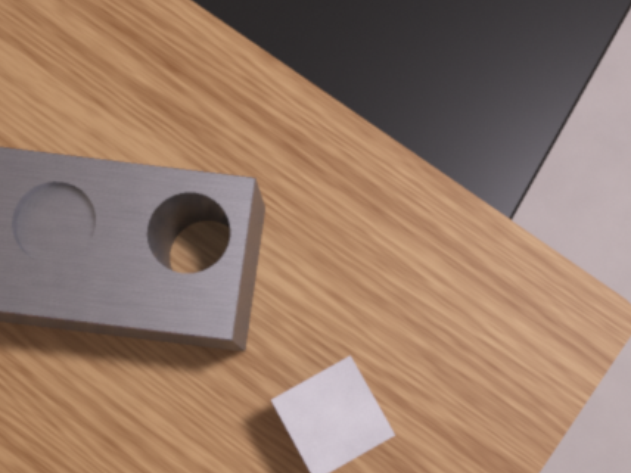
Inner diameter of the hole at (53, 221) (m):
0.040
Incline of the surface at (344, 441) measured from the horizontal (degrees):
0
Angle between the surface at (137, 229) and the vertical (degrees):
90
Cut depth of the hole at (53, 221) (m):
0.006
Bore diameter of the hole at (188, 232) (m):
0.040
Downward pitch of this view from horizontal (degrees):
76
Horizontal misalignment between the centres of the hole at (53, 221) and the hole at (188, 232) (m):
0.064
